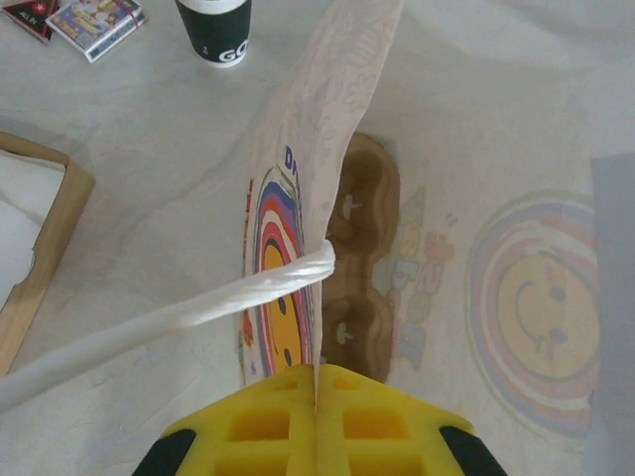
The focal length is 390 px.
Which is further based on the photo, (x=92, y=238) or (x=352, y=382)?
(x=92, y=238)

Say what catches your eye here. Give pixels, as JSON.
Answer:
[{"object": "bag", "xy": [298, 149]}, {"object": "carrier", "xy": [362, 228]}, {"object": "handle", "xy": [198, 307]}]

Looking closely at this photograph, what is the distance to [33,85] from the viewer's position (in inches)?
16.63

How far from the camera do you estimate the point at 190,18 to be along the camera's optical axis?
0.38m

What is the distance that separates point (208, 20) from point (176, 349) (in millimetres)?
320

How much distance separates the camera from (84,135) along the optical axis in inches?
16.37

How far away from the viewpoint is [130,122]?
0.42 metres

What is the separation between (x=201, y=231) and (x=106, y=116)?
0.17 m

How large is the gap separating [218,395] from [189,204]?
194 mm

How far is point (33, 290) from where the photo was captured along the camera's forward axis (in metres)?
0.35

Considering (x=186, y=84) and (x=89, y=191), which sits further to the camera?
(x=186, y=84)

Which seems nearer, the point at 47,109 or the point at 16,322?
the point at 16,322

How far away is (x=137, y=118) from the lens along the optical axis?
0.43 m

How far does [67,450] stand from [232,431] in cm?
37.7

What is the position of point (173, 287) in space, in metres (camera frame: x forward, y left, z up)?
(0.388, 0.139, -0.048)

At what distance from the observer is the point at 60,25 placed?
0.42 metres

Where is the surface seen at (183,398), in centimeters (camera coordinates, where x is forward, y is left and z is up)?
(36.5, 12.1, -15.0)

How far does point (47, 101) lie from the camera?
0.42 metres
